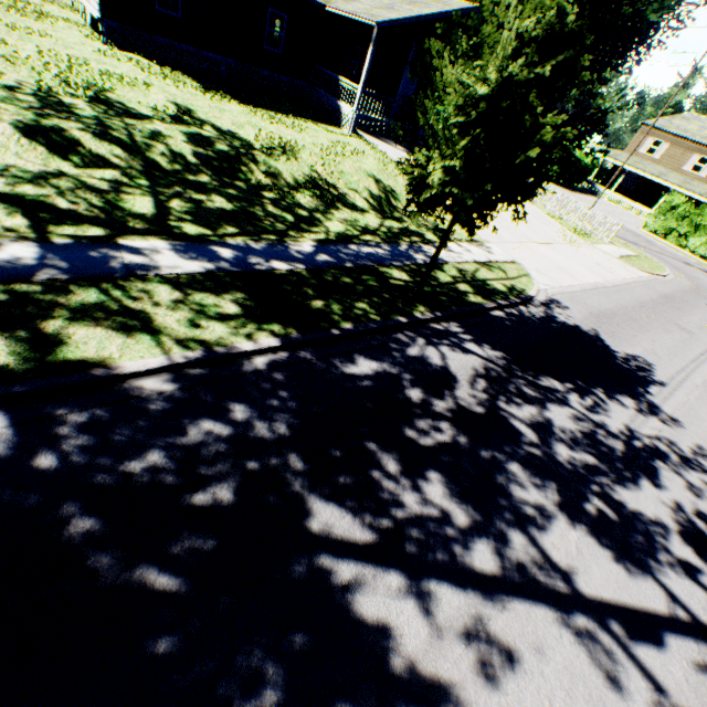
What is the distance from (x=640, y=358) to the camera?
397 inches

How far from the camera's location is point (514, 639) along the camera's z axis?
364 centimetres

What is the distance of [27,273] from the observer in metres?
5.12

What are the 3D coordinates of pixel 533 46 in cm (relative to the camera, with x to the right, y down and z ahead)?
(242, -413, 477)

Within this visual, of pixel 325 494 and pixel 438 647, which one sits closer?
pixel 438 647

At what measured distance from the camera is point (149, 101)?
36.8ft

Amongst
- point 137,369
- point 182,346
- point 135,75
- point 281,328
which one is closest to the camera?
point 137,369

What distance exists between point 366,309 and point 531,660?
5655 mm

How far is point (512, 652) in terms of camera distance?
354cm

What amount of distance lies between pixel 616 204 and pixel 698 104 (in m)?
70.5

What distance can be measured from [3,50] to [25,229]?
29.9 feet

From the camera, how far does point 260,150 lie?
11.4 meters

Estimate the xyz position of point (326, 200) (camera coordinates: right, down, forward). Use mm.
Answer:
(-860, -4862, 11234)

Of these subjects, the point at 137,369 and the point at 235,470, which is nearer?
the point at 235,470

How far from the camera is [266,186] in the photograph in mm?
10570

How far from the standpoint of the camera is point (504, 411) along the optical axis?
20.9 feet

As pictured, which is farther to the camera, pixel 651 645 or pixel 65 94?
pixel 65 94

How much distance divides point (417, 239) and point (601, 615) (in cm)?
1025

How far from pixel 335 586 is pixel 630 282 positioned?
62.7 feet

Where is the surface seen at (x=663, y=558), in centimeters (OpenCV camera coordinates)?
(439, 290, 501)

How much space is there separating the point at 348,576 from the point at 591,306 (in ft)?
40.9

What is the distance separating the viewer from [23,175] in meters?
7.00

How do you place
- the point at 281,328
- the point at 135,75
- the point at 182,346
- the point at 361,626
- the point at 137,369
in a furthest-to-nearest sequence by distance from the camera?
1. the point at 135,75
2. the point at 281,328
3. the point at 182,346
4. the point at 137,369
5. the point at 361,626
